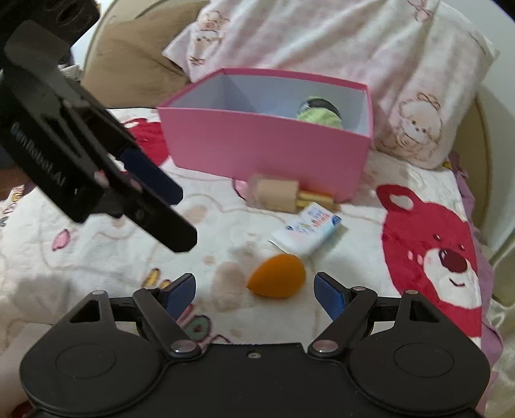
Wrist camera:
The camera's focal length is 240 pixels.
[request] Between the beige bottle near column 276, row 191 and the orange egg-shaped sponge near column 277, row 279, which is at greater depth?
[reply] beige bottle
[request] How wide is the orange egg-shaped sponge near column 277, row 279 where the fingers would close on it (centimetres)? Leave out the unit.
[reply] 4.8
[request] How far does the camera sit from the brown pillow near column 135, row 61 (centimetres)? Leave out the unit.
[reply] 50.6
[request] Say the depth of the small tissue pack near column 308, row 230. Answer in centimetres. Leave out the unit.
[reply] 25.0
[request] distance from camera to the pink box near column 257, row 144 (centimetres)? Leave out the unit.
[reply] 27.9
